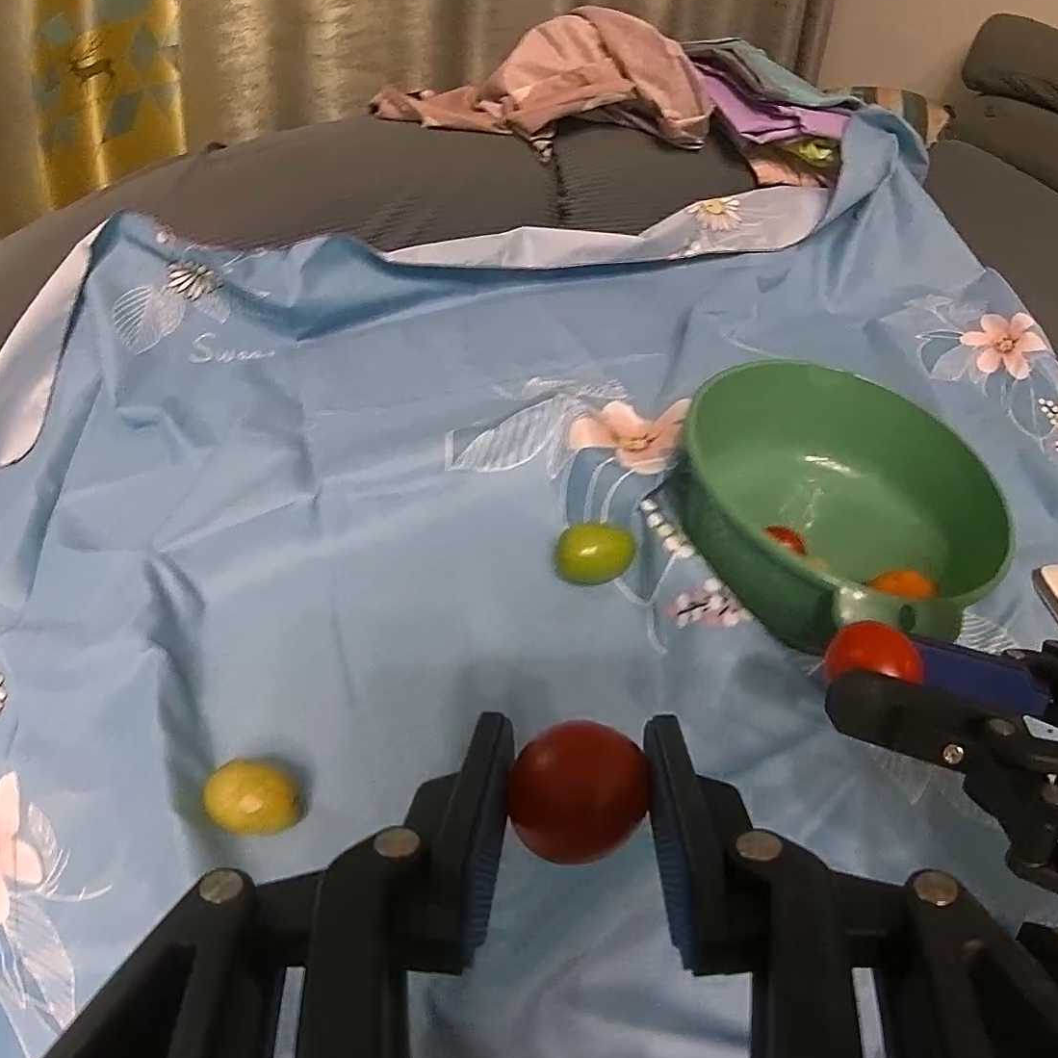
Which side of the green bowl at 821,451 do I nudge, left or right, so it ends up farther from the middle of the image? Answer: left
If you spun the picture half a turn, which of the green tomato at 591,552 or the dark red tomato at 580,782 would sit lower in the frame? Answer: the green tomato
